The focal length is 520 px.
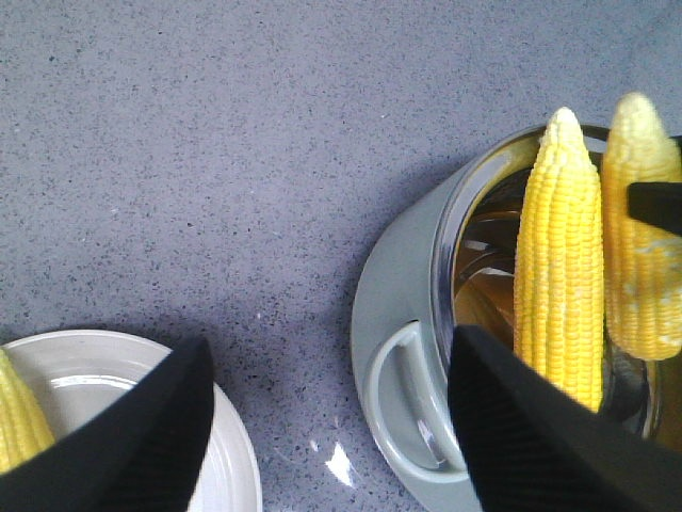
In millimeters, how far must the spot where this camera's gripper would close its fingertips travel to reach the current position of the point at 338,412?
248

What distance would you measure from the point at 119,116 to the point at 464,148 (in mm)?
284

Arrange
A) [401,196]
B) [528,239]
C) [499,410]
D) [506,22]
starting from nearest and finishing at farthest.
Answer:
1. [499,410]
2. [528,239]
3. [401,196]
4. [506,22]

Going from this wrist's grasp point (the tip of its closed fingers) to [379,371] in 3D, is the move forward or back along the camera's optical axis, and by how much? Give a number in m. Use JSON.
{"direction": "forward", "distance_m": 0.120}

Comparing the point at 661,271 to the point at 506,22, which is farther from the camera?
the point at 506,22

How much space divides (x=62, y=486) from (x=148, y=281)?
0.963 ft

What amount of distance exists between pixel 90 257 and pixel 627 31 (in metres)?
0.614

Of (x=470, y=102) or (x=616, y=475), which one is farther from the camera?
(x=470, y=102)

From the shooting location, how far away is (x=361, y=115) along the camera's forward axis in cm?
45.0

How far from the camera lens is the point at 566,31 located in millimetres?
575

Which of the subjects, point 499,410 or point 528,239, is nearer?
point 499,410

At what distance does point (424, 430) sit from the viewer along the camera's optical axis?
0.820 feet

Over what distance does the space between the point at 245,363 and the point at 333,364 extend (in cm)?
6.0

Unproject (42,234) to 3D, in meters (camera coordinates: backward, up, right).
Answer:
(-0.336, 0.000, -0.181)

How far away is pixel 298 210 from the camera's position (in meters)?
0.399

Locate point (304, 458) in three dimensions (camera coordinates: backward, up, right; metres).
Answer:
(-0.336, -0.142, -0.016)

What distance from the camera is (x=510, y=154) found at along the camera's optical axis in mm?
303

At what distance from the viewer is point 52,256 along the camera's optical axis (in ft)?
1.091

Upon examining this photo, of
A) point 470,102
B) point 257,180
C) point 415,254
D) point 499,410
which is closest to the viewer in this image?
point 499,410

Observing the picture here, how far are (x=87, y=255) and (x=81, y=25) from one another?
0.186 m

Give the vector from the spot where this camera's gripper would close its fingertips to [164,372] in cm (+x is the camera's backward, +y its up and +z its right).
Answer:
(2.4, 0.5, -3.0)

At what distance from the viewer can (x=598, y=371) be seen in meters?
0.301

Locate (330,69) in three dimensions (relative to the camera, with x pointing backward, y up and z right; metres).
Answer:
(-0.458, 0.142, 0.002)

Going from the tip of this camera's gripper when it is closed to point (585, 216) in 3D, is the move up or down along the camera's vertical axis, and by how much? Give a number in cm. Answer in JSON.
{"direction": "up", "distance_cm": 4.0}

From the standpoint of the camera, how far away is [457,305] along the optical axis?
0.387m

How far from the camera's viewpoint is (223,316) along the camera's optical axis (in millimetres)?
351

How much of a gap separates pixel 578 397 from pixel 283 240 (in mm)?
212
